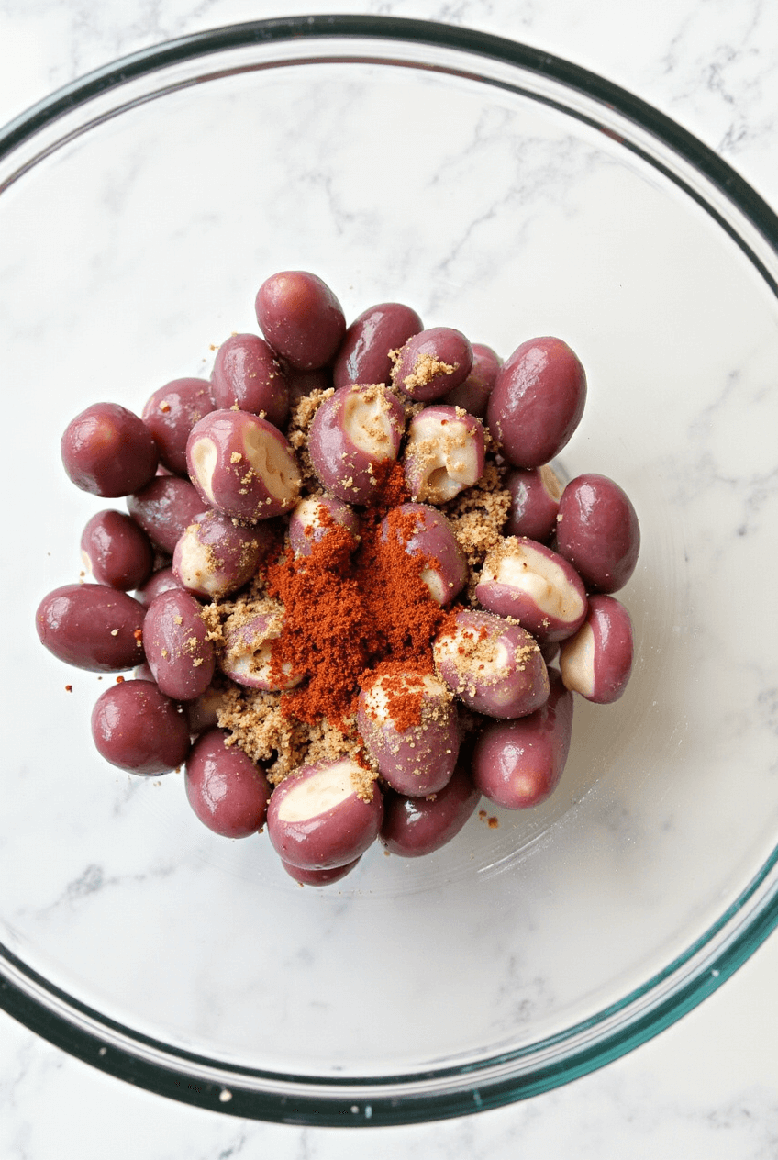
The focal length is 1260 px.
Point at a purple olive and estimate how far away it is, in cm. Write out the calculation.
Pixel: (526, 752)
Opposite edges: (489, 799), (570, 693)
Size in pixels = sqrt((570 - 489)**2 + (799 - 693)**2) = 133 px
Physical size ~ 2.9 cm
Depth = focal length * physical size / size in pixels = 1260 * 2.9 / 133 = 27.5 cm
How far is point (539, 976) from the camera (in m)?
0.311
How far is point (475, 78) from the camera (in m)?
0.311
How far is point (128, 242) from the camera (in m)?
0.321
